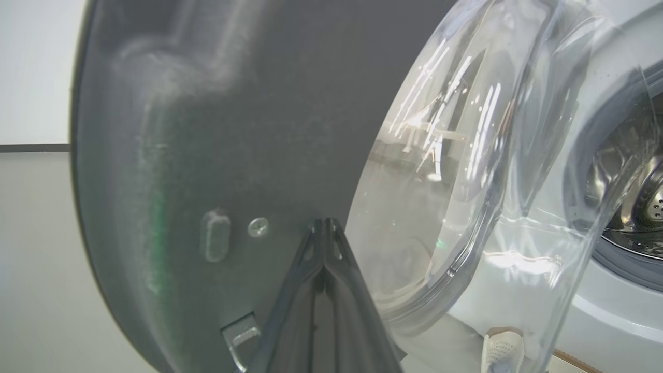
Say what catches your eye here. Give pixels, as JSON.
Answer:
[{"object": "door", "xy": [207, 130]}]

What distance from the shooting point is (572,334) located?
1.325ft
